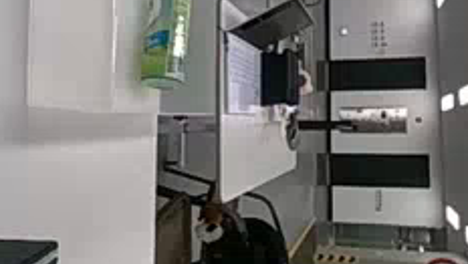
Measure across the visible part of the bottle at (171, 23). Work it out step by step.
Physical size: about 5.1 cm
Edge pixels: (149, 22), (188, 25)
Size in pixels = sqrt((188 - 149)^2 + (25 - 22)^2) = 39 px
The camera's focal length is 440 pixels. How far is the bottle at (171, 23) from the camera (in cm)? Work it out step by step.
Distance = focal length * physical size / size in pixels = 440 * 5.1 / 39 = 57.5 cm
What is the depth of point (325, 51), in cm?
736.6
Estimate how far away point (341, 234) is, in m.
7.436
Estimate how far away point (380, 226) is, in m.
7.374
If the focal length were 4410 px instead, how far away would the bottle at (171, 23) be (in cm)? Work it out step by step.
Distance = focal length * physical size / size in pixels = 4410 * 5.1 / 39 = 576.7 cm
